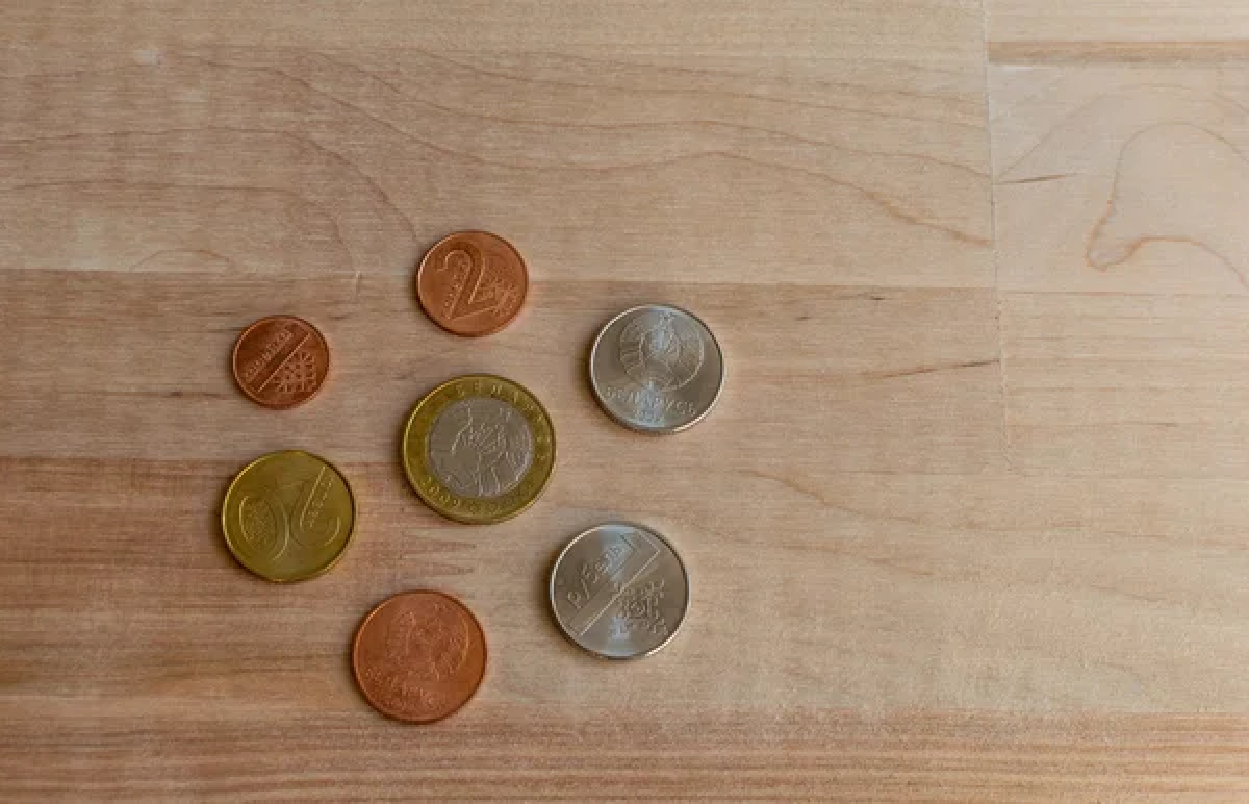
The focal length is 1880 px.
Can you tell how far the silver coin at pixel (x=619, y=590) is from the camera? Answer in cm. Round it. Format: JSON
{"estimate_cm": 28}
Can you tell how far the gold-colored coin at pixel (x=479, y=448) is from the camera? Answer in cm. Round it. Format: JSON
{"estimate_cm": 29}
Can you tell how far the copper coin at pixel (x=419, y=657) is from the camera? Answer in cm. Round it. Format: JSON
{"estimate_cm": 28}
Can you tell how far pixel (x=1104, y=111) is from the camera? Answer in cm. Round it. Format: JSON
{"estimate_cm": 31}
